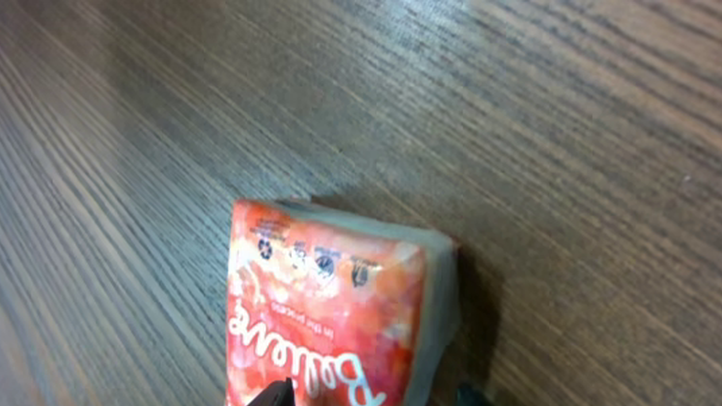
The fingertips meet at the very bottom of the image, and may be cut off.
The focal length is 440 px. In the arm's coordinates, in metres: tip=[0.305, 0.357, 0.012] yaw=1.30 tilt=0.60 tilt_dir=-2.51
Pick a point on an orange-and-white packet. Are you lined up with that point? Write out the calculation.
Orange-and-white packet: at (342, 278)
Going straight down, the gripper lands at: (371, 401)
Offset right in the picture ≈ -0.002 m
Offset up in the picture ≈ 0.029 m
Picture right, in the arm's axes = (cos(yaw), sin(yaw)) = (cos(1.30), sin(1.30)) = (0.267, 0.964)
Picture up, in the arm's axes = (-sin(yaw), cos(yaw)) = (-0.964, 0.267)
Move = offset right * picture right + offset up * picture up = -0.002 * (0.267, 0.964) + 0.029 * (-0.964, 0.267) = (-0.028, 0.006) m
Target = tip + move = (0.305, 0.357) + (-0.028, 0.006) = (0.277, 0.363) m
Length of the move = sqrt((-0.028)^2 + 0.006^2) = 0.029 m
Lined up (within 0.02 m)? 0.029 >= 0.02, so no
